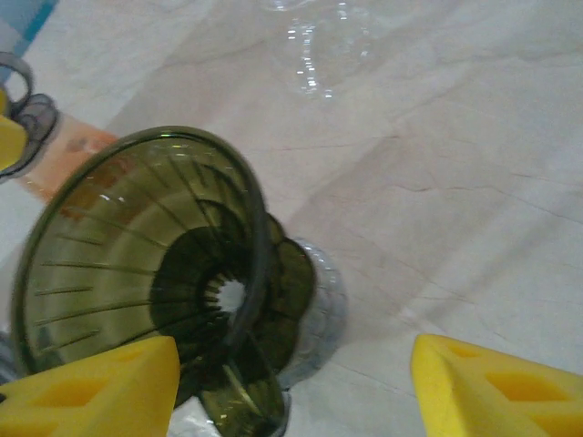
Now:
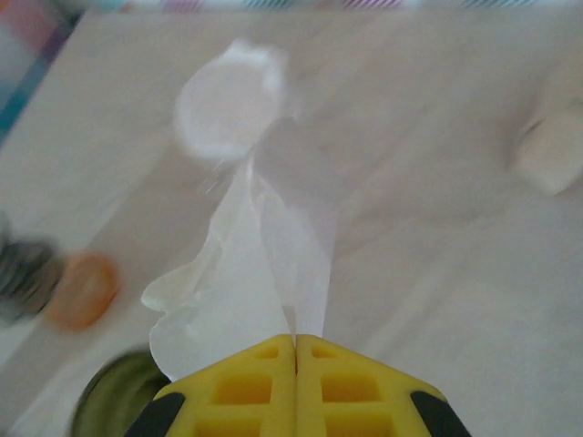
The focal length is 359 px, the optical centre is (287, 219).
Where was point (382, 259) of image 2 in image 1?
[465, 113]
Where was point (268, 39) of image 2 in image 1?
out of view
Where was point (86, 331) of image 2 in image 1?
hidden
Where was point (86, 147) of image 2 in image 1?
[107, 38]
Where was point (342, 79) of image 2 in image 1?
out of view
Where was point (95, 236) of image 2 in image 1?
[109, 122]
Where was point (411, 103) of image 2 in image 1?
out of view
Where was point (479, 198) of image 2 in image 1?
out of view
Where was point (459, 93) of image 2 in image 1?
out of view
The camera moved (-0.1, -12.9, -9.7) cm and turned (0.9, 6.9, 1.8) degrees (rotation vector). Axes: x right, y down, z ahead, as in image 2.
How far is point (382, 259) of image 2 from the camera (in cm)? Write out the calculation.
Same point in image 1: (465, 113)
Lens distortion: small
Without the rotation = (465, 113) rotated by (-0.9, -6.9, -1.8) degrees = (410, 120)
Disparity in y = 120 − 259 = -139 px
Pixels from centre = 120 − 219 = -99 px
Depth = (focal length × move down − pixels from centre × move ahead) ÷ disparity = (359 × (-12.9) − (-99) × (-9.7)) ÷ (-139) = (-4631.1 − 960.3) ÷ (-139) = -5591.4 ÷ (-139) = 40.2 cm
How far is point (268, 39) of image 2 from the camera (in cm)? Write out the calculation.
Same point in image 1: out of view, so can't triangulate
Estimated depth ≈ 57.0 cm
